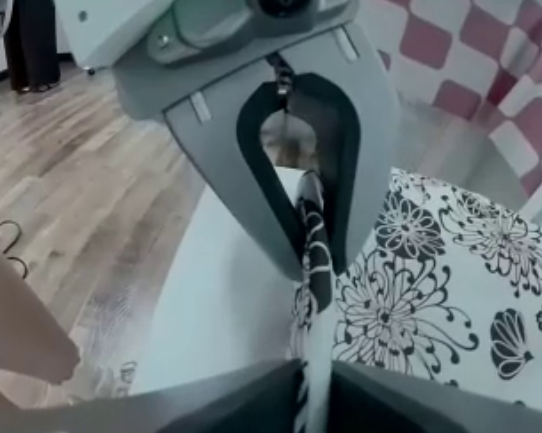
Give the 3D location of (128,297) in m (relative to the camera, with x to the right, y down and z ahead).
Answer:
(-0.354, 0.195, 0.613)

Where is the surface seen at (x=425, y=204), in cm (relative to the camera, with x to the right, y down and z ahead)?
(16.7, -1.4, 25.7)

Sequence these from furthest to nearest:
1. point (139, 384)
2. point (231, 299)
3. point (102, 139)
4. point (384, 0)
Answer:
1. point (102, 139)
2. point (384, 0)
3. point (231, 299)
4. point (139, 384)

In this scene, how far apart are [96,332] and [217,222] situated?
54.8 centimetres

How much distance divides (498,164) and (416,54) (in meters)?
0.268

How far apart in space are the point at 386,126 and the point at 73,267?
83.2cm

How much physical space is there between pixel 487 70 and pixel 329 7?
446 millimetres

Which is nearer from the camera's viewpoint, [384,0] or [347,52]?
[347,52]

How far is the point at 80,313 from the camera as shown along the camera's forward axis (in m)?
0.564

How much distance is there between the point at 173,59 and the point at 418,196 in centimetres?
26.8

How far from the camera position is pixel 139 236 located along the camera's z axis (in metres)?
0.766

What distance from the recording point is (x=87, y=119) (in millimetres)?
1361

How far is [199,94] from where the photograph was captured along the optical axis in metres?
0.110

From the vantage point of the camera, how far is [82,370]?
46.7 centimetres

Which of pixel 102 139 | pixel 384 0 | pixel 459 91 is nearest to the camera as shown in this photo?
pixel 384 0

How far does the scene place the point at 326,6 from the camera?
0.302 ft

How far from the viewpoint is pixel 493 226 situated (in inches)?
9.35

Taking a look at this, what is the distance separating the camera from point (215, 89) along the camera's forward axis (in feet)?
0.362

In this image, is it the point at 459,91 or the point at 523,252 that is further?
the point at 459,91

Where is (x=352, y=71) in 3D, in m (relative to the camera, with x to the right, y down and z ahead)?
(0.034, -0.064, 0.104)

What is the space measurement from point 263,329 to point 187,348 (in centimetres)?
4.5

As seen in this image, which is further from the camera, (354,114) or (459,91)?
(459,91)

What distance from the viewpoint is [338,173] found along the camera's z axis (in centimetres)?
12.7
